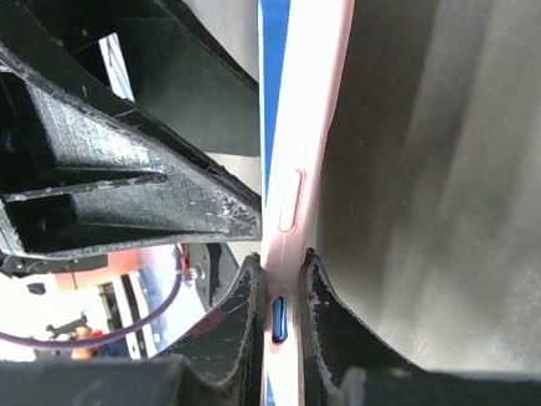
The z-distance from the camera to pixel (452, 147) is 127 millimeters.
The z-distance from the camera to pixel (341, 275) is 201 millimeters.
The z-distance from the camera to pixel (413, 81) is 135 millimeters.
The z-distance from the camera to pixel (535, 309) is 114 millimeters.
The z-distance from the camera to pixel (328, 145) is 188 millimeters.
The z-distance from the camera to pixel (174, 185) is 150 millimeters.
